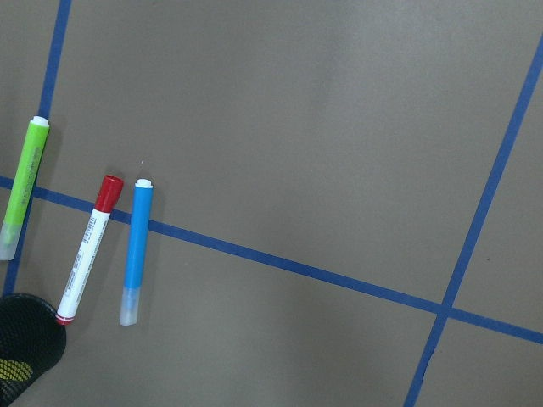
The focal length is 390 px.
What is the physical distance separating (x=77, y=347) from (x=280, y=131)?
0.280 metres

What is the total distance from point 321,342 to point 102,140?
0.890ft

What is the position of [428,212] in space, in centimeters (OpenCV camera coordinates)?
(13.8, 0.9, 34.6)

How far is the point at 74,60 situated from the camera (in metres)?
0.340

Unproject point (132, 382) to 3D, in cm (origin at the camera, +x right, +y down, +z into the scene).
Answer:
(-13.3, 17.4, 37.5)

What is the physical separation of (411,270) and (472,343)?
0.091 meters

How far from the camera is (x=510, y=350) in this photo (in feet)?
1.178

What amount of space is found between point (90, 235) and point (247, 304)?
15.3 centimetres

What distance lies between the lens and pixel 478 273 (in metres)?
0.351

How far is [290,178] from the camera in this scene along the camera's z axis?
346 mm

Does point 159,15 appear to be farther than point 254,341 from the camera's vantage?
No

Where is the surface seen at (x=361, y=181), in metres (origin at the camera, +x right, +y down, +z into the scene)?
(0.079, -0.018, 0.344)

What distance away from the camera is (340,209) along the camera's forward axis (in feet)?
1.141

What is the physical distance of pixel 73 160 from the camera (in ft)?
1.154

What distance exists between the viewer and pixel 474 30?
1.068 ft

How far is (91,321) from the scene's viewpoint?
369 mm

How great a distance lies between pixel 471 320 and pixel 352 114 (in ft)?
0.713

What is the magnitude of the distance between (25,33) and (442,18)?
0.356 m

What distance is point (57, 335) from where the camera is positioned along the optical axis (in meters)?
0.360

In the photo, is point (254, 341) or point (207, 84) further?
point (254, 341)
